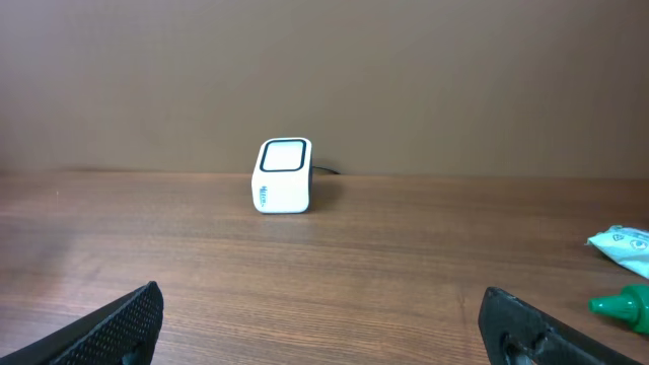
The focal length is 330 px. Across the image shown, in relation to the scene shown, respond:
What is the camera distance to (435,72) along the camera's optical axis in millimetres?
533

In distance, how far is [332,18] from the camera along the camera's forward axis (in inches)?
20.76

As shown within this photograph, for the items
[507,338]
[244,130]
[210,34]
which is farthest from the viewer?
[244,130]

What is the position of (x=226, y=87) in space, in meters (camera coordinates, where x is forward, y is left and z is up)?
(0.614, 0.177, 0.176)

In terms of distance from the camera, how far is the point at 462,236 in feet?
1.426

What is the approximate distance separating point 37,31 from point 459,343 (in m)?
0.881

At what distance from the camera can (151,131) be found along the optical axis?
688mm

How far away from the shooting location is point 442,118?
22.16 inches

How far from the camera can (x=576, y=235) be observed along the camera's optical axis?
418 mm

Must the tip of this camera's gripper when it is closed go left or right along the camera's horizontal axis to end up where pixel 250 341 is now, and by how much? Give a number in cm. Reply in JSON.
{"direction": "left", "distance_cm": 6.6}

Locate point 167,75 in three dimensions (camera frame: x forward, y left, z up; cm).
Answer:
(62.7, 29.4, 20.4)

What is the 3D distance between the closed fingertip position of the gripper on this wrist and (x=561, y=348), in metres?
0.057

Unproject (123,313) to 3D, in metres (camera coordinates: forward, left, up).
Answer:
(0.076, 0.046, -0.031)

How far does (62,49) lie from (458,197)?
0.797m

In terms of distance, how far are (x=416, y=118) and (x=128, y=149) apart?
0.611 m

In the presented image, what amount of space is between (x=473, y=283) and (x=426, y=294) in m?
0.056

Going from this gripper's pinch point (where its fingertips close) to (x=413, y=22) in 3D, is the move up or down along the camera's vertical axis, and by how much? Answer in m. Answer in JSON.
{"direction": "up", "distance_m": 0.282}

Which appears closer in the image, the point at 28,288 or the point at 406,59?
the point at 28,288

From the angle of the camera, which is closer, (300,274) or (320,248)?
(300,274)

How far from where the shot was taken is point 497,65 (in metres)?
0.512

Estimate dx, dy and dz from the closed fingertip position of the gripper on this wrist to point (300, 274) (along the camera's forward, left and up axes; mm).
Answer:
(295, 24, -75)

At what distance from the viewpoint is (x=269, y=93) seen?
1.982 feet

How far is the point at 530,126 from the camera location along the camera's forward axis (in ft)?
1.776

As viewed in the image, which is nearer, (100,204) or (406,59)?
(406,59)

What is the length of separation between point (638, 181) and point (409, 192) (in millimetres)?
371

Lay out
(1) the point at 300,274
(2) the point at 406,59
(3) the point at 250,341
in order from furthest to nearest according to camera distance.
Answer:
(2) the point at 406,59
(1) the point at 300,274
(3) the point at 250,341

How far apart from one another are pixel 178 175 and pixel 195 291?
1.281ft
